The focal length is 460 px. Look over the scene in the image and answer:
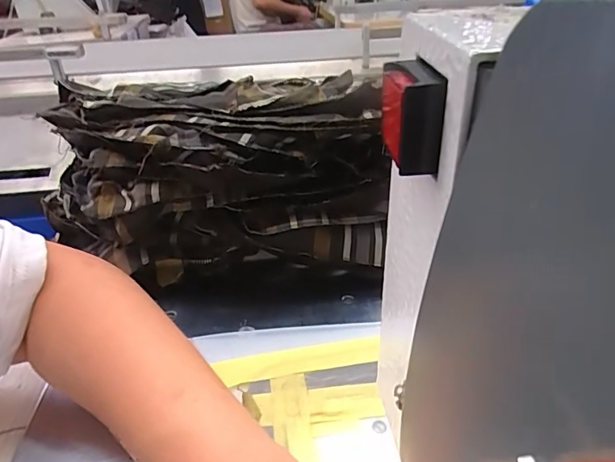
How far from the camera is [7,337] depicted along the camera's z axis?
27.6 cm

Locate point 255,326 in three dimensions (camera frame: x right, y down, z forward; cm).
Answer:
(-4.1, 7.5, 36.3)

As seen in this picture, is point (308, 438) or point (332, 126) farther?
point (332, 126)

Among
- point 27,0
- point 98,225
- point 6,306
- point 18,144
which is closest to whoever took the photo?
point 6,306

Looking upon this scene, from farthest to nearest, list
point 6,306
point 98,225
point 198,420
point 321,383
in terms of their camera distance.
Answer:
point 98,225 → point 321,383 → point 6,306 → point 198,420

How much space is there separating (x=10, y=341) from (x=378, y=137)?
313 millimetres

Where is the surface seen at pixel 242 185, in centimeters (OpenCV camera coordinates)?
(-4.9, -3.4, 34.9)

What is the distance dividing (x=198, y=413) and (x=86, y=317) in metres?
0.092

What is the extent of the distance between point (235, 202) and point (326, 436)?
0.185 m

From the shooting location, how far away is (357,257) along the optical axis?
1.314 ft

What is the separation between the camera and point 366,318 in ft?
1.208

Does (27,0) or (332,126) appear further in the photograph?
(27,0)

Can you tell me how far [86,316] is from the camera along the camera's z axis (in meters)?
0.272

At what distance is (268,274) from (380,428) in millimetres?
193

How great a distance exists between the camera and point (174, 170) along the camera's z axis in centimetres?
36.4

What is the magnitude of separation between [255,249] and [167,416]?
233 millimetres

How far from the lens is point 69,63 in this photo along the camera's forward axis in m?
1.063

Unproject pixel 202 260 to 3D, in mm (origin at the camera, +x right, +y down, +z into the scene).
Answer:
(-100, 28, 441)

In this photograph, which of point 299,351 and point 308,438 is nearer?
point 308,438

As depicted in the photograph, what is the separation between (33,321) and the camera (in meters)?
0.286

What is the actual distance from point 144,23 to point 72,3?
55.0cm

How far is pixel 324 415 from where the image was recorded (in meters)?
0.297

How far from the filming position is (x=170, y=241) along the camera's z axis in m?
0.408
